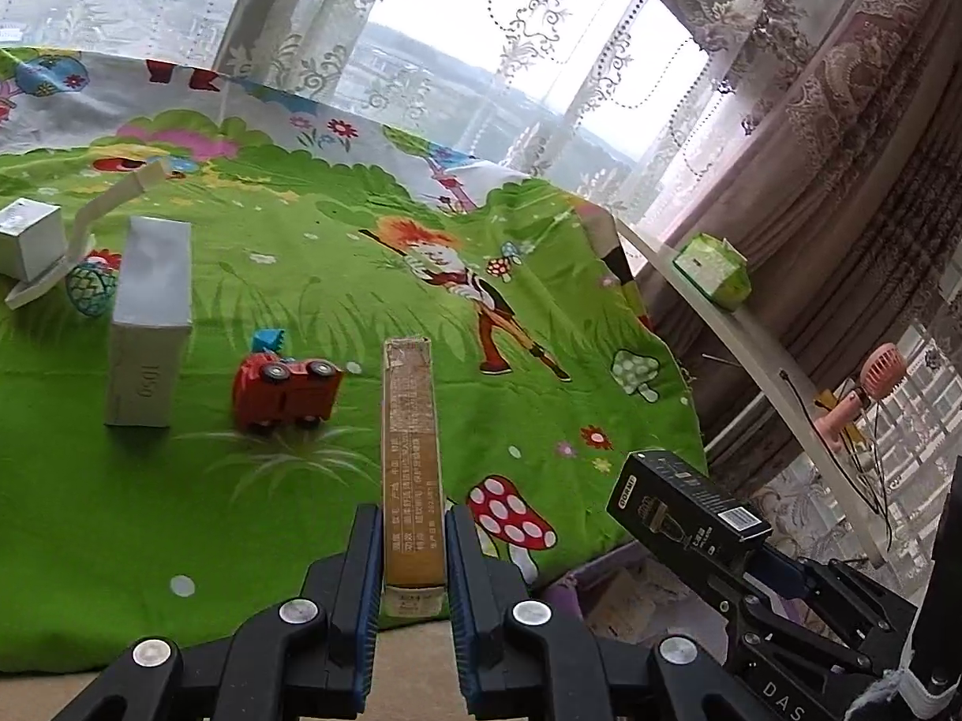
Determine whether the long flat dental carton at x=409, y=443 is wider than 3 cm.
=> no
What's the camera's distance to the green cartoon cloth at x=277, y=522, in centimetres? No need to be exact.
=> 21 cm
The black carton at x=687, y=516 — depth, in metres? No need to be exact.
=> 0.19 m
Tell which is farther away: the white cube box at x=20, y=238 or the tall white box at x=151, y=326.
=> the white cube box
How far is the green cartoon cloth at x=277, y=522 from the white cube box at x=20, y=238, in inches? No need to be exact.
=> 9 in
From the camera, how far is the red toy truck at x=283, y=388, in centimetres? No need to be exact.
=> 23 cm
